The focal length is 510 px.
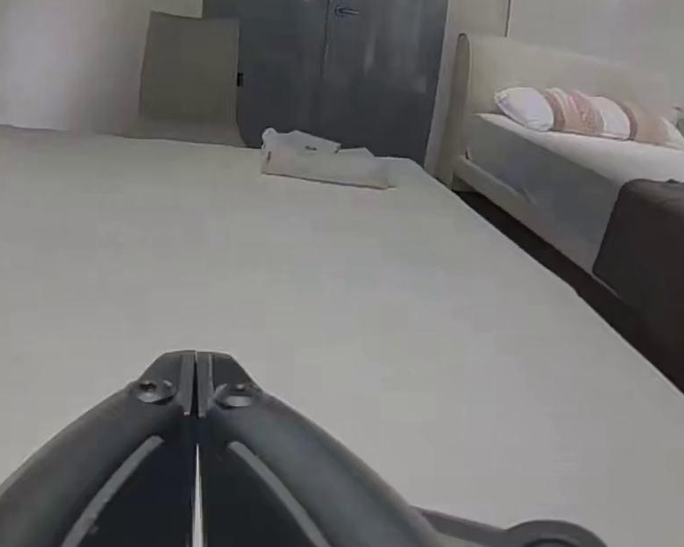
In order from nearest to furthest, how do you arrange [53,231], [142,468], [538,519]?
[142,468], [538,519], [53,231]

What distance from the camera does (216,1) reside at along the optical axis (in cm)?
239.5

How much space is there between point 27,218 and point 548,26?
3.282 meters

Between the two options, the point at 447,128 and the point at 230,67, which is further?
the point at 447,128

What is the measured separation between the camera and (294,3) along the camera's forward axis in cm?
252.0

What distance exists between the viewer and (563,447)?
0.465 meters

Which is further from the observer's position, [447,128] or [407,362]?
[447,128]

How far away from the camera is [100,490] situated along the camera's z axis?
0.227 ft

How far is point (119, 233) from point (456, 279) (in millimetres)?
509

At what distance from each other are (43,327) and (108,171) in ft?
1.837

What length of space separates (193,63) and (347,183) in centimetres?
105.8

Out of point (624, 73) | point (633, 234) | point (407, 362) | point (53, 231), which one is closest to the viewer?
point (407, 362)

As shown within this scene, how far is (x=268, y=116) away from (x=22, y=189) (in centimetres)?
216.9

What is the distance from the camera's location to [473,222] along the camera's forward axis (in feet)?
3.324

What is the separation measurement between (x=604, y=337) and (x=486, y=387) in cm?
24.9

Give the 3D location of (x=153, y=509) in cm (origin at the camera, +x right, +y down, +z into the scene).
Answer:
(-3.0, 4.4, 8.2)

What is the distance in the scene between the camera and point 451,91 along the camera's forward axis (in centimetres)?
295.6

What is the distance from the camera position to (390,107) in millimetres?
2962

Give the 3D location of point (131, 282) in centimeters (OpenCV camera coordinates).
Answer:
(-25.5, 1.9, 58.8)

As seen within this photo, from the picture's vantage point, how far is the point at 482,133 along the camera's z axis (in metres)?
2.730

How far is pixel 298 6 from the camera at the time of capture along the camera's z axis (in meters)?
2.533

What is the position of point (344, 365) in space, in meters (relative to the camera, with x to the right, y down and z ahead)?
(0.005, 0.097, 0.537)

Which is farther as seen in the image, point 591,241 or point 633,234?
point 591,241
